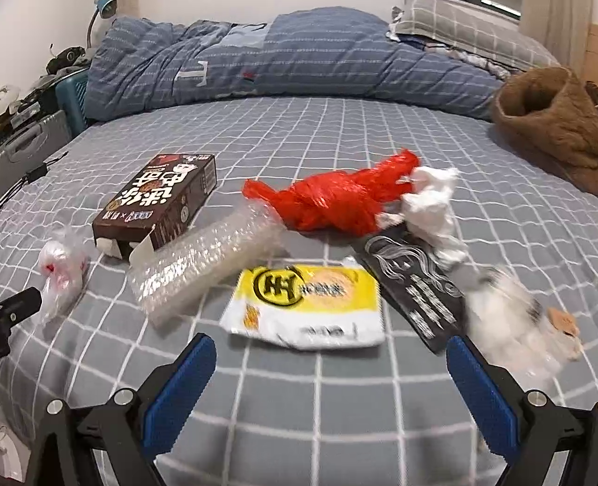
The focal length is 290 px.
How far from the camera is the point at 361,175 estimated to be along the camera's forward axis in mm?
245

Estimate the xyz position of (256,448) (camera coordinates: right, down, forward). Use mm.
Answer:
(-28, 114, 130)

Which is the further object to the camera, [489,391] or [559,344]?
[559,344]

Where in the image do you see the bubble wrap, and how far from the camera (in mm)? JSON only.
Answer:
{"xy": [205, 258], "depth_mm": 216}

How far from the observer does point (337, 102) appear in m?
0.74

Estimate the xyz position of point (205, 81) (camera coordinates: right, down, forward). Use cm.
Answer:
(-31.0, -51.3, 78.0)

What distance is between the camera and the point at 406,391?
153 millimetres

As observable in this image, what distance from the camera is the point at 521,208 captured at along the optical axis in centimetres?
31.0

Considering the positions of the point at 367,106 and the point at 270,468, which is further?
the point at 367,106

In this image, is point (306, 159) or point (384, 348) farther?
point (306, 159)

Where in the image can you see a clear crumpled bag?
[519,322]

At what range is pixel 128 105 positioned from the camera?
81.1cm

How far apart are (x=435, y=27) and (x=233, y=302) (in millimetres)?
972

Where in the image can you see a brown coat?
(568, 136)

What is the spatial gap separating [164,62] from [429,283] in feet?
3.41

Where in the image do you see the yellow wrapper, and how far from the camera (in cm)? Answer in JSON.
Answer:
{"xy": [309, 304], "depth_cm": 20.7}

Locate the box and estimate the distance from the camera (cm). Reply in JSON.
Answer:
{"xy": [158, 201], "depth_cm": 26.3}

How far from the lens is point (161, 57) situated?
769 millimetres

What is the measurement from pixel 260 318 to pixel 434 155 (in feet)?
1.41

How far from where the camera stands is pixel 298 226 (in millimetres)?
278

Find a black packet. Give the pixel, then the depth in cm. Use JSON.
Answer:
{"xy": [420, 281], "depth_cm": 21.9}

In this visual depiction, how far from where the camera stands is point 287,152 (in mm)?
456

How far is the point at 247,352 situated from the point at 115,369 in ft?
0.36
